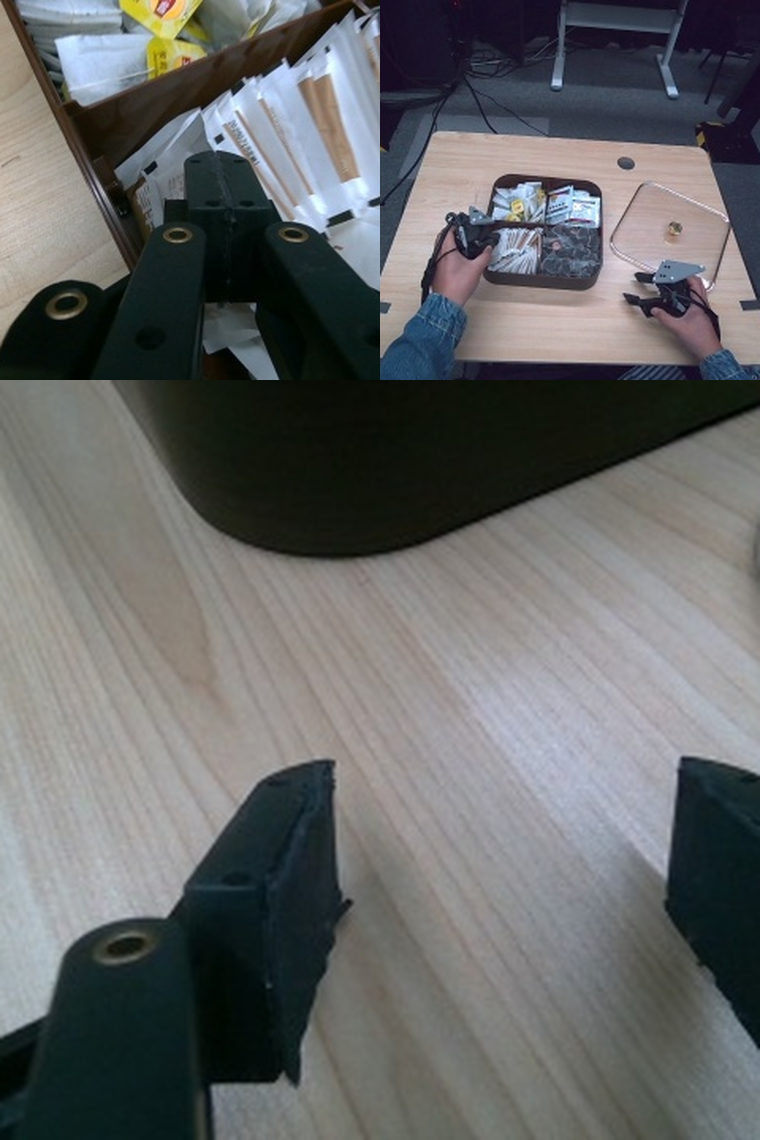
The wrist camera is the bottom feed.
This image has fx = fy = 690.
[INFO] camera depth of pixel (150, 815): 120 mm
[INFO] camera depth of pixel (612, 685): 125 mm
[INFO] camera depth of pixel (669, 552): 142 mm
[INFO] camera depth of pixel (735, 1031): 92 mm
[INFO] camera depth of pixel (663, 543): 144 mm
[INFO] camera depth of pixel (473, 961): 102 mm
